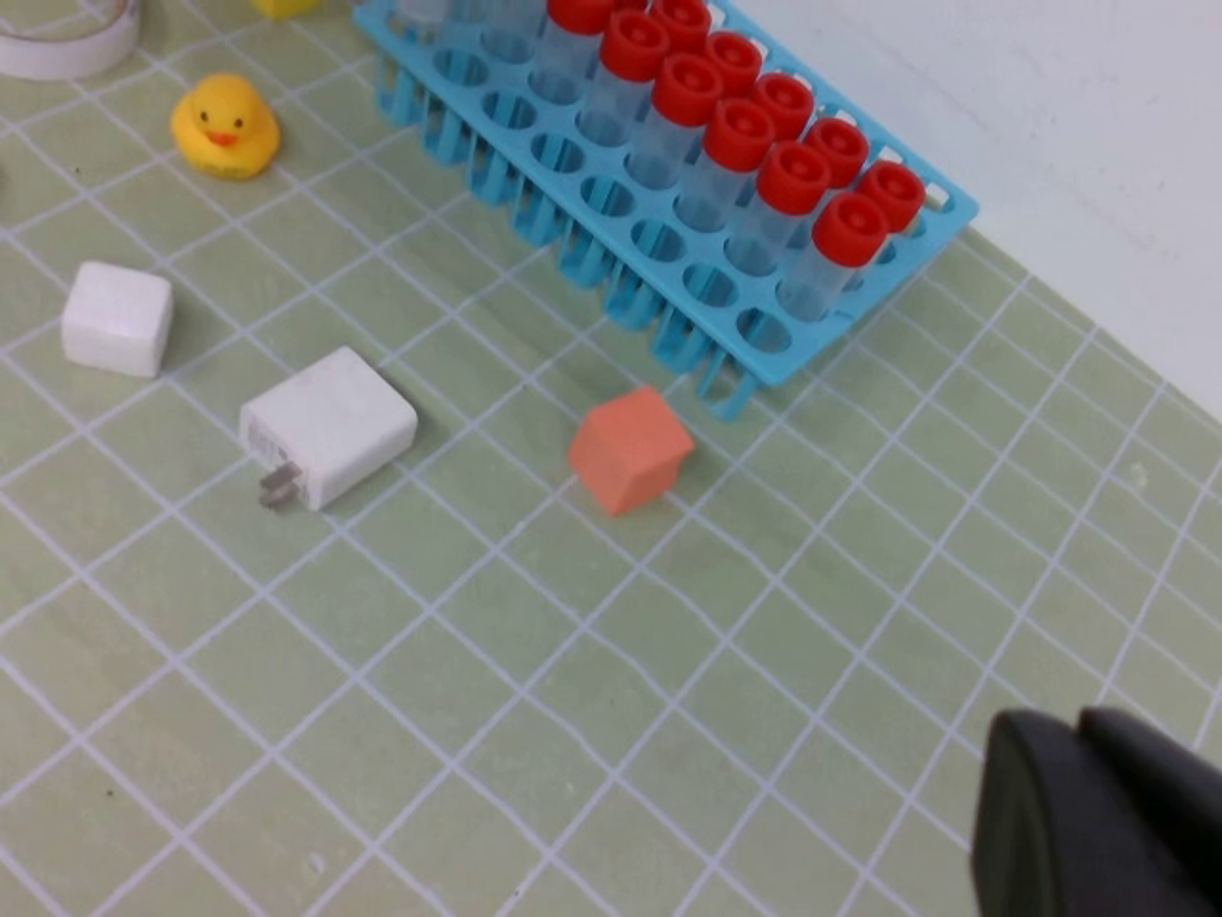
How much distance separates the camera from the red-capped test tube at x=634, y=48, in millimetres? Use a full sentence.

The camera is separated from the red-capped test tube at x=634, y=48 by 487 mm.

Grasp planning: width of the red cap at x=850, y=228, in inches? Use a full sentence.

The estimated width of the red cap at x=850, y=228 is 1.0 in.

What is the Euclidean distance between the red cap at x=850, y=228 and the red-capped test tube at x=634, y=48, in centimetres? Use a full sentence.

The real-world distance between the red cap at x=850, y=228 and the red-capped test tube at x=634, y=48 is approximately 11.8 cm.

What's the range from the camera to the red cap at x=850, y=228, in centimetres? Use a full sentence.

From the viewpoint of this photo, the red cap at x=850, y=228 is 48.5 cm away.

